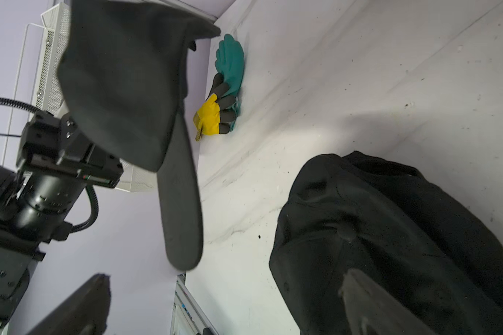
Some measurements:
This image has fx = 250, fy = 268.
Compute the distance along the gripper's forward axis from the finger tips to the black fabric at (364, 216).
94 millimeters.

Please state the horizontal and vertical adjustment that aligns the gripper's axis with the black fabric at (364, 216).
Right by 112 millimeters, down by 50 millimeters.

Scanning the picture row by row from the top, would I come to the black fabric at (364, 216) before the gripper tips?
Yes.

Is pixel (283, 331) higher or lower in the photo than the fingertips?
Lower.

